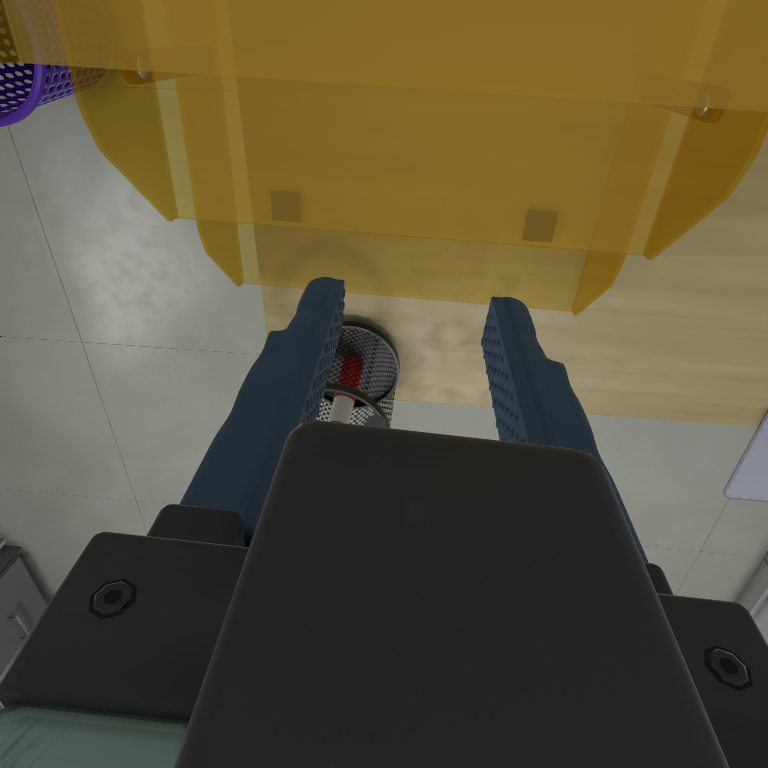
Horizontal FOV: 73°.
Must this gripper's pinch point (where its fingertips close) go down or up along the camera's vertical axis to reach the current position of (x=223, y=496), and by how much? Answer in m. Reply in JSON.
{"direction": "down", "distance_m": 0.041}

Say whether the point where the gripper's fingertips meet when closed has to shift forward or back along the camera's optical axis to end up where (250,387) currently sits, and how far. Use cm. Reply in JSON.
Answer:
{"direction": "back", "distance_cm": 5.8}

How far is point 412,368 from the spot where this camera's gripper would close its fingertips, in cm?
27.6

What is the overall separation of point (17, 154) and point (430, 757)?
4.772ft

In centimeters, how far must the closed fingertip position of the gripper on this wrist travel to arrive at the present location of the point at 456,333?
25.8

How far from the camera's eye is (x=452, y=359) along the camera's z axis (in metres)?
0.43

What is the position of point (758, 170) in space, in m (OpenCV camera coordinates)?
(0.240, -0.137, 0.335)

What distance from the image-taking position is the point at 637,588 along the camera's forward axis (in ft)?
0.13

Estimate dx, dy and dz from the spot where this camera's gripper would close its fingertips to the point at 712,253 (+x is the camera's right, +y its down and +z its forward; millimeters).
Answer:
(221, -68, 200)

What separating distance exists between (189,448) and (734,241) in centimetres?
149.2

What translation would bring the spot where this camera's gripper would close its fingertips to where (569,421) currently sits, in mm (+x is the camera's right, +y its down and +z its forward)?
(29, 31, -58)

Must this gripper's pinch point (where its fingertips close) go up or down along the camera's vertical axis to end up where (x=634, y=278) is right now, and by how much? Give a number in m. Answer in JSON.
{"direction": "up", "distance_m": 0.054}

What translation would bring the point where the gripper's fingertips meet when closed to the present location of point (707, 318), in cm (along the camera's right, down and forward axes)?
(23.4, -2.6, 22.6)

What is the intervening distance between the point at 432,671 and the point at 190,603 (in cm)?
3.6

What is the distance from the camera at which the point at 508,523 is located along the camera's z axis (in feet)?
0.14

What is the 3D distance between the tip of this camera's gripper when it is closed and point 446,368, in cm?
27.6

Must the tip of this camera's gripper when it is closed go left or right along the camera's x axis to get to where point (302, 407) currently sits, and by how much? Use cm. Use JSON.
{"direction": "left", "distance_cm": 2.6}

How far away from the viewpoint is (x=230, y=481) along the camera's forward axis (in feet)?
0.28

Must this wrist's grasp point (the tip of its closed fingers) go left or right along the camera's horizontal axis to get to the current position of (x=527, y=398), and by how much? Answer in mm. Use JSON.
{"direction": "right", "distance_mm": 22}

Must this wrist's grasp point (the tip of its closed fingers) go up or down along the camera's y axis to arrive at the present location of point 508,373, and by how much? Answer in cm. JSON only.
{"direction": "down", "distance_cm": 2.1}
